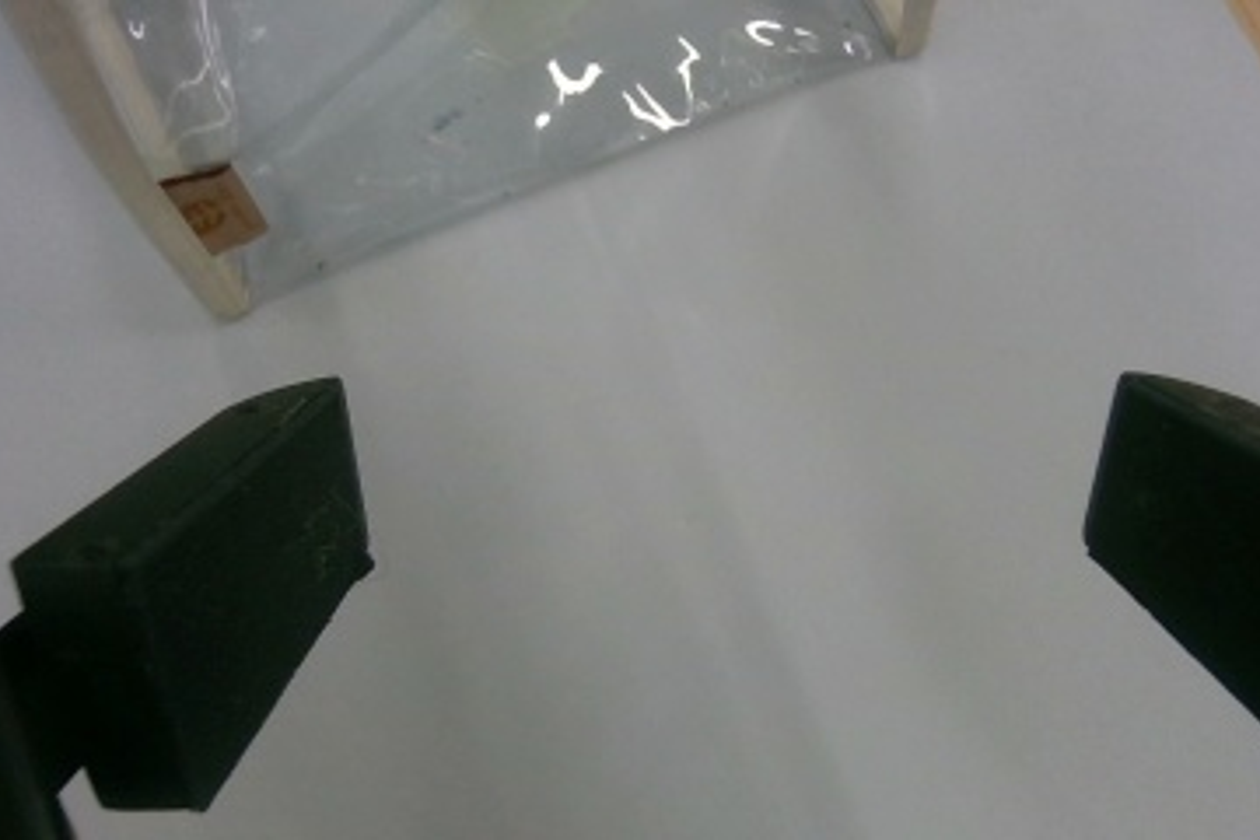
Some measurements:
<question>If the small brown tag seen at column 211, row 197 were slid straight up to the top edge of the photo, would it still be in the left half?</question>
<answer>yes</answer>
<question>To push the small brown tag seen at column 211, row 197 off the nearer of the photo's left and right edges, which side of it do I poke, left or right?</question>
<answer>right</answer>
